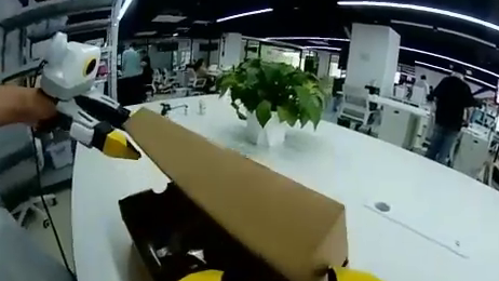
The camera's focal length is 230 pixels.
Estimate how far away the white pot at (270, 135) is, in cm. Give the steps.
True span: about 14.2 cm
Edges: (246, 129), (286, 129)
Span in pixels = 286 - 246 = 40 px
Distance from the camera = focal length * true span / span in pixels = 230 * 14.2 / 40 = 81.7 cm
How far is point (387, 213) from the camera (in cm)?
47.5
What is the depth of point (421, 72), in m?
5.142
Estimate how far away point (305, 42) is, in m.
5.615
